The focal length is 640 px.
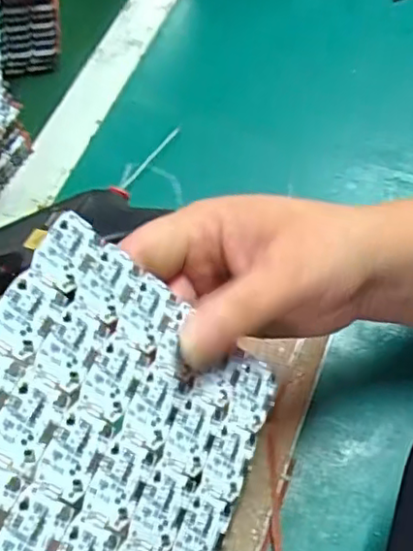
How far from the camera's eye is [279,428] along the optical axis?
1.152 feet

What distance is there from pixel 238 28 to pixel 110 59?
10.7 centimetres

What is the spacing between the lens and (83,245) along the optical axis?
0.228 metres

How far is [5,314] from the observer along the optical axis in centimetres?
20.1

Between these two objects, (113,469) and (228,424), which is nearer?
(113,469)

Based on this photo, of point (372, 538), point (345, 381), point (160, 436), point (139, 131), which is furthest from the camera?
point (139, 131)

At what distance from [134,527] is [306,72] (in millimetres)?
410

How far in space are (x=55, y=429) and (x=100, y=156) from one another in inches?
12.59

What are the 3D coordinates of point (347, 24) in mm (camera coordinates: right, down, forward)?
(117, -205, 552)

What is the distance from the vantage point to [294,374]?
367 millimetres

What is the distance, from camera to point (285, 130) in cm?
47.6

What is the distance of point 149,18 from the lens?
0.567m

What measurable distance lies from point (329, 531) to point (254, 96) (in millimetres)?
323

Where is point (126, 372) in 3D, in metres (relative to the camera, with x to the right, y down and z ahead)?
(-0.028, 0.034, 0.218)

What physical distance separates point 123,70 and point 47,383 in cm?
38.9

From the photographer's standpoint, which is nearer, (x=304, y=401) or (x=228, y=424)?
(x=228, y=424)

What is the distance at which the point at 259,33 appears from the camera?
1.774ft

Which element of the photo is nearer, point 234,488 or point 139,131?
point 234,488

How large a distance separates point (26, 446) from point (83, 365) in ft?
0.110

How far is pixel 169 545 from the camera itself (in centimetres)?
20.2

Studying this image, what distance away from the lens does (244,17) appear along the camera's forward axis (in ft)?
1.785

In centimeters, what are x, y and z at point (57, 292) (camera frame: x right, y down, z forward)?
(-5.0, 0.6, 21.4)

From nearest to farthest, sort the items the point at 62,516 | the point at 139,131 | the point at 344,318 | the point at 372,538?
the point at 62,516 < the point at 344,318 < the point at 372,538 < the point at 139,131
